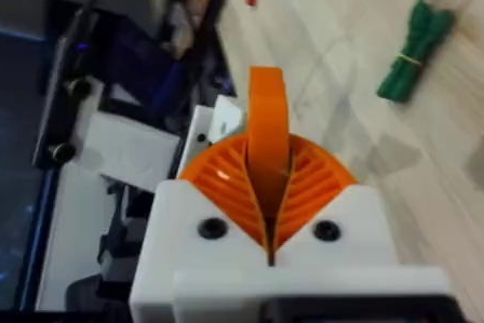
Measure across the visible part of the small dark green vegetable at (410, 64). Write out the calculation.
Actual span ≈ 9.0 cm
Opposite edges: (395, 101), (435, 9)
Span in the image = sqrt((435 - 395)^2 + (101 - 9)^2) = 100 px
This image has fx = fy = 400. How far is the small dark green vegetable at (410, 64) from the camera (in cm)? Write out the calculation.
Distance from the camera = focal length * actual span / span in the image = 400 * 9.0 / 100 = 36.0 cm
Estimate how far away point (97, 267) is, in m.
1.932
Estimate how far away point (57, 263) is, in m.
1.872
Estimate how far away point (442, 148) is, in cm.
34.4
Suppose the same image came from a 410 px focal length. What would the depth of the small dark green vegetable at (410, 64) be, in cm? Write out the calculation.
Distance from the camera = focal length * actual span / span in the image = 410 * 9.0 / 100 = 36.9 cm
